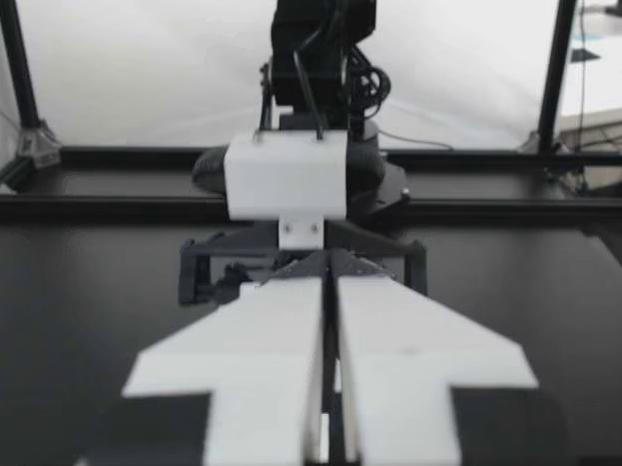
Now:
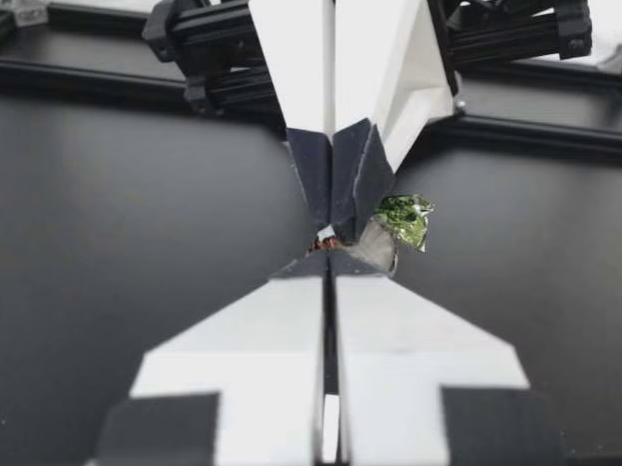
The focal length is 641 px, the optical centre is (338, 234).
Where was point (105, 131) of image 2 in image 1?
[119, 243]
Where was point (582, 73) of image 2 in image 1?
[504, 156]
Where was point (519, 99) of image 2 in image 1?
[455, 183]
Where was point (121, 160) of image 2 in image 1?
[135, 264]
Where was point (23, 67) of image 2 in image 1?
[46, 200]
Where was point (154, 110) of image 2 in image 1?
[157, 223]
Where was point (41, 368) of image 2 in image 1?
[94, 420]
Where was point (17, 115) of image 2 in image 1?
[45, 238]
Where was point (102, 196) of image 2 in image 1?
[123, 292]
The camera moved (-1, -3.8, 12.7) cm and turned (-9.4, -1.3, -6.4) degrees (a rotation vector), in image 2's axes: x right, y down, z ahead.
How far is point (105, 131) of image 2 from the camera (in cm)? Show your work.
Match in image 1: (119, 243)
Lens distortion: small
Corrected for the turn = (119, 243) rotated by (9.4, 1.3, 6.4) degrees = (138, 114)
Shift in x = 138 - 105 = 33 px
Pixels from centre = 138 - 338 = -200 px
Depth = (focal length · move right - pixels from centre · move ahead) / shift = (641 · (-1) - (-200) · 12.7) / 33 = (-641 - (-2540)) / 33 = 1899 / 33 = 57.5 cm
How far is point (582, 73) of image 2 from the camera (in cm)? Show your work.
Match in image 1: (504, 156)
Lens distortion: small
Corrected for the turn = (504, 156) rotated by (9.4, 1.3, 6.4) degrees = (539, 66)
Shift in x = 539 - 582 = -43 px
Pixels from centre = 539 - 338 = 201 px
Depth = (focal length · move right - pixels from centre · move ahead) / shift = (641 · (-1) - 201 · 12.7) / (-43) = (-641 - 2552.7) / (-43) = -3193.7 / (-43) = 74.3 cm
